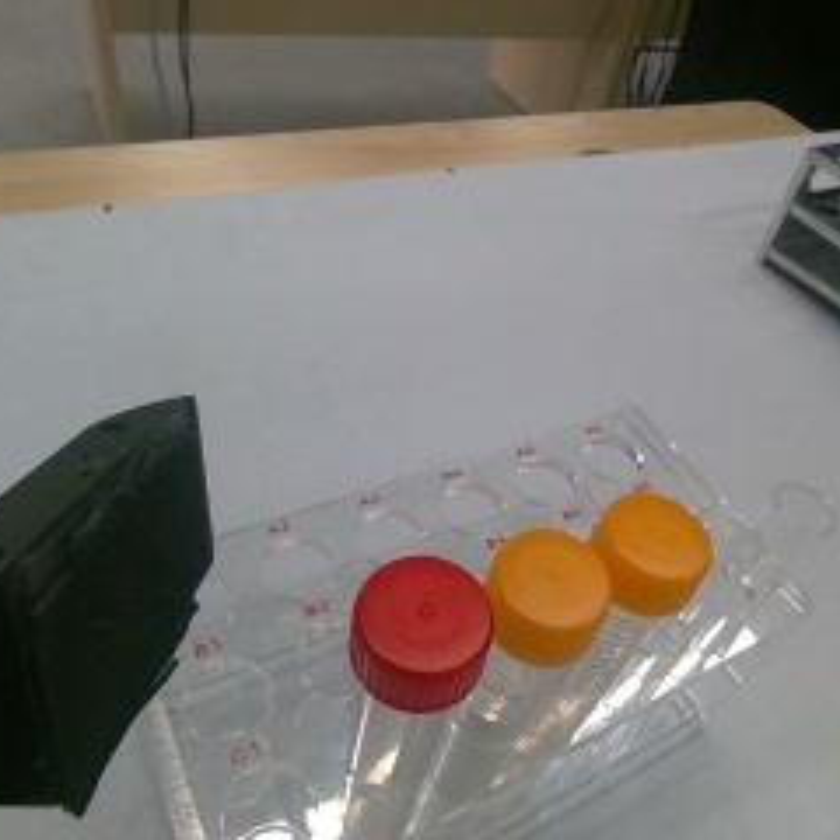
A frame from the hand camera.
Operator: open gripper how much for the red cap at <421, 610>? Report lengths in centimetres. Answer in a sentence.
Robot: The real width of the red cap at <421, 610> is roughly 2.0 cm.
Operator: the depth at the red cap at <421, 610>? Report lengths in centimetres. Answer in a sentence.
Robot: Seen from the camera, the red cap at <421, 610> lies at a depth of 11.0 cm.
